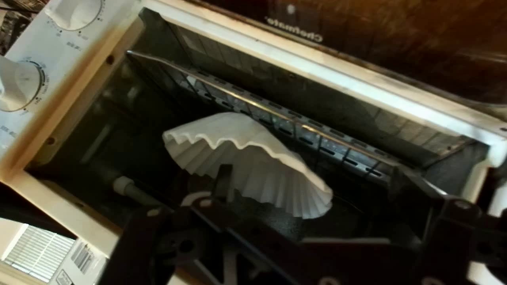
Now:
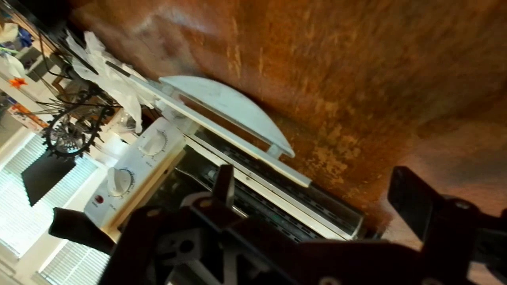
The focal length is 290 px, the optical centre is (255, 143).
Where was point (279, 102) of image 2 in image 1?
out of view
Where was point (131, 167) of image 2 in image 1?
[39, 56]
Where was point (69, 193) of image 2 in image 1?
hidden
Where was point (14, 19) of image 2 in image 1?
out of view
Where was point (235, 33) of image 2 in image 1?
out of view
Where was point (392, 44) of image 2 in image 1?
out of view
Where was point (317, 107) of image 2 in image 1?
out of view
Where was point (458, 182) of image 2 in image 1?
out of view
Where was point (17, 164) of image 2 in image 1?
out of view
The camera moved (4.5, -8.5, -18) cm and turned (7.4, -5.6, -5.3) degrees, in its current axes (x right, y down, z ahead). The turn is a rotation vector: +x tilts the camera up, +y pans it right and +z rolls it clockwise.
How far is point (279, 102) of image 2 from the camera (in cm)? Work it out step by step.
Match in image 1: out of view, so can't triangulate
Estimated depth ≈ 20.4 cm
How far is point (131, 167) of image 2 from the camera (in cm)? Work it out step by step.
Match in image 1: (39, 56)
Lens distortion: small
With the camera's turn undone = (39, 56) rotated by (-7.4, 5.6, 5.3) degrees = (92, 83)
Shift in y = 83 − 167 = -84 px
Pixels from centre = 83 − 143 = -60 px
Depth = (focal length × move down − pixels from centre × move ahead) ÷ shift = (290 × (-8.5) − (-60) × (-18)) ÷ (-84) = (-2465 − 1080) ÷ (-84) = -3545 ÷ (-84) = 42.2 cm
